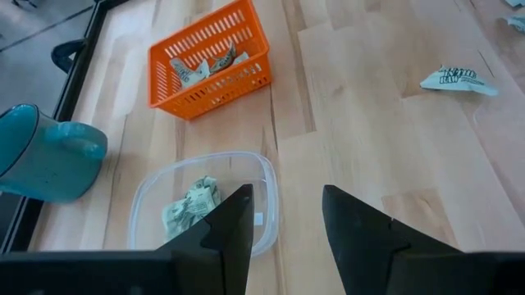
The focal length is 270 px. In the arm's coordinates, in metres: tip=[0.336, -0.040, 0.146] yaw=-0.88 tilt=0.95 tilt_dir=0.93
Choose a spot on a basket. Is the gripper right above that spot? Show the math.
Basket: pixel (199, 43)
Spot straight below the gripper: (330, 257)
Gap right in the image ≈ -0.133 m
Gap up in the image ≈ 0.274 m
Image right, in the arm's axes = (cos(yaw), sin(yaw)) = (cos(-0.88), sin(-0.88)) = (0.637, -0.771)
Image up, in the arm's axes = (-sin(yaw), cos(yaw)) = (0.771, 0.637)
Move = gap right × image right + gap up × image up = -0.133 × (0.637, -0.771) + 0.274 × (0.771, 0.637) = (0.127, 0.277) m
Target = tip + move = (0.336, -0.040) + (0.127, 0.277) = (0.463, 0.237) m
Distance to move = √(0.127² + 0.277²) = 0.305 m
Lined up (within 0.02 m)? 0.305 ≥ 0.02, so no
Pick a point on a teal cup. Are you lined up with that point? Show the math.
Teal cup: pixel (53, 152)
Spot straight below the gripper: (330, 257)
Gap right in the image ≈ -0.296 m
Gap up in the image ≈ 0.122 m
Image right, in the arm's axes = (cos(yaw), sin(yaw)) = (cos(-0.88), sin(-0.88)) = (0.637, -0.771)
Image up, in the arm's axes = (-sin(yaw), cos(yaw)) = (0.771, 0.637)
Move = gap right × image right + gap up × image up = -0.296 × (0.637, -0.771) + 0.122 × (0.771, 0.637) = (-0.094, 0.306) m
Target = tip + move = (0.336, -0.040) + (-0.094, 0.306) = (0.242, 0.266) m
Distance to move = √((-0.094)² + 0.306²) = 0.320 m
Lined up (within 0.02 m)? 0.320 ≥ 0.02, so no
